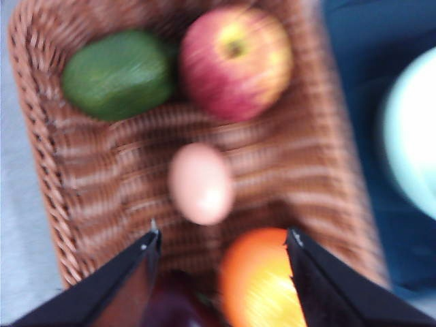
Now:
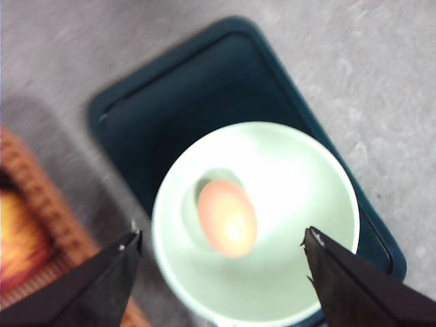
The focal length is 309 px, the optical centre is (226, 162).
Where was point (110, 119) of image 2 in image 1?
[344, 17]
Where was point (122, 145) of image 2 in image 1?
[346, 45]
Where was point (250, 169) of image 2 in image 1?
out of view
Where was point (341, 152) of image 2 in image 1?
out of view
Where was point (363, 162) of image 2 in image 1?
out of view
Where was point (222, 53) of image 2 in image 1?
out of view
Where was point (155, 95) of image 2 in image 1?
[392, 11]
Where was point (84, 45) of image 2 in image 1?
out of view
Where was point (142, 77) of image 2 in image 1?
out of view
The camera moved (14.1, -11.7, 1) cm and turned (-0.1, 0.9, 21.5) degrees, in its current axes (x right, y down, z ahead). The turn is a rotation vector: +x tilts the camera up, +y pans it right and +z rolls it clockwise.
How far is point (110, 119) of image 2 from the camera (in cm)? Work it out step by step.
Same point in image 1: (344, 17)
Lens distortion: small
With the camera's turn undone = (344, 17) rotated by (0.1, -0.9, -21.5) degrees = (278, -15)
Shift in x = 278 - 110 = 168 px
Pixels from centre = 278 - 226 = 52 px
Depth = (focal length * move right - pixels from centre * move ahead) / shift = (309 * 14.1 - 52 * 1) / 168 = (4356.9 - 52) / 168 = 4304.9 / 168 = 25.6 cm
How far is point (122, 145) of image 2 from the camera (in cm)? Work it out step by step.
Same point in image 1: (346, 45)
Lens distortion: small
With the camera's turn undone = (346, 45) rotated by (0.1, -0.9, -21.5) degrees = (290, 10)
Shift in x = 290 - 122 = 168 px
Pixels from centre = 290 - 226 = 64 px
Depth = (focal length * move right - pixels from centre * move ahead) / shift = (309 * 14.1 - 64 * 1) / 168 = (4356.9 - 64) / 168 = 4292.9 / 168 = 25.6 cm
